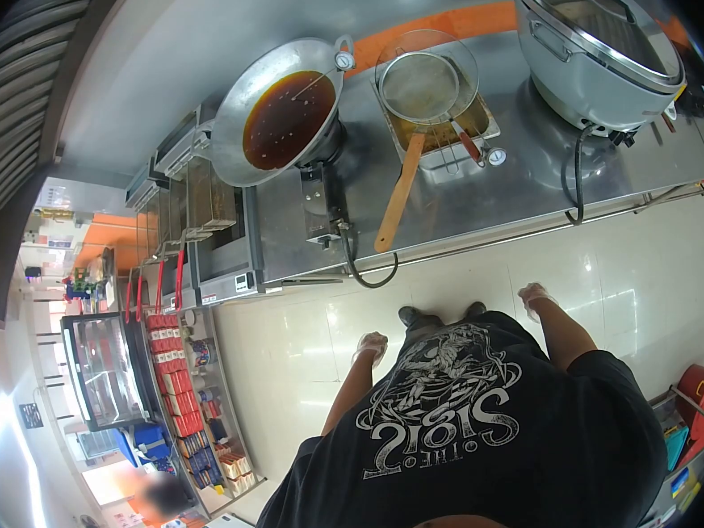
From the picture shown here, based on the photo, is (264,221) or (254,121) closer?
(254,121)

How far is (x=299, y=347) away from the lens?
2.073 meters

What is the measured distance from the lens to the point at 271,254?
3.370 ft

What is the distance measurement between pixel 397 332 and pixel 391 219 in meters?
1.173

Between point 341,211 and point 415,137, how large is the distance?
14.74 inches

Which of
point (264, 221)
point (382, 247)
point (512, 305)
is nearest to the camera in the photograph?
point (382, 247)

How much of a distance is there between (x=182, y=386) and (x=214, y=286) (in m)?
1.217

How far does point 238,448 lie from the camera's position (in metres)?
2.030

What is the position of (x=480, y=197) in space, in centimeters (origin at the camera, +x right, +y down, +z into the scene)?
(43.3, -22.3, 83.2)

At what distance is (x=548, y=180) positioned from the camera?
2.938 feet

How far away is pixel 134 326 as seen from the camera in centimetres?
149.7

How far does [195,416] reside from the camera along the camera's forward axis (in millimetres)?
1684

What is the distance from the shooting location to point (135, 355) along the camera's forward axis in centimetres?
147.4

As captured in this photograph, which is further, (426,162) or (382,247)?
(426,162)

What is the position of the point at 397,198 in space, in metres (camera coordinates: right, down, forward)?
(0.100, -0.142, 0.583)

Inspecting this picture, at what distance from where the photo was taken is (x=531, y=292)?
64.7 cm

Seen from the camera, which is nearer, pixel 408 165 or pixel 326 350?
pixel 408 165

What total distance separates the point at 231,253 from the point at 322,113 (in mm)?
804

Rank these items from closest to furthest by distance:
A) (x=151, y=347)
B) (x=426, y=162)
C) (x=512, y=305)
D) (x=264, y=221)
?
(x=426, y=162), (x=264, y=221), (x=512, y=305), (x=151, y=347)

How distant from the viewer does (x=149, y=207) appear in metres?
1.227

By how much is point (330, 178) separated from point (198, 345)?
2052 millimetres

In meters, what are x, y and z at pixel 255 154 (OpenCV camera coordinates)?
(-0.305, -0.352, 0.788)

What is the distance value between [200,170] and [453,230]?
3.782ft
